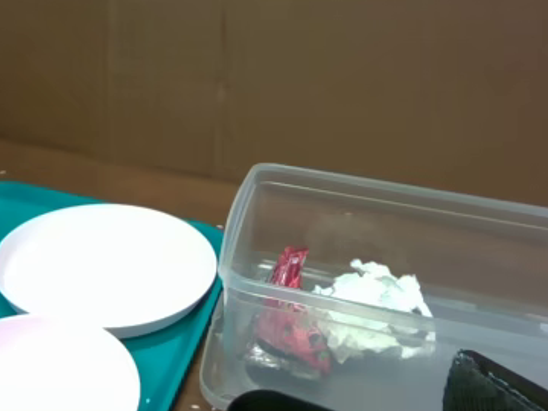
Please report the distance between the fingertips and the large white plate located at column 108, row 264.

35.4 centimeters

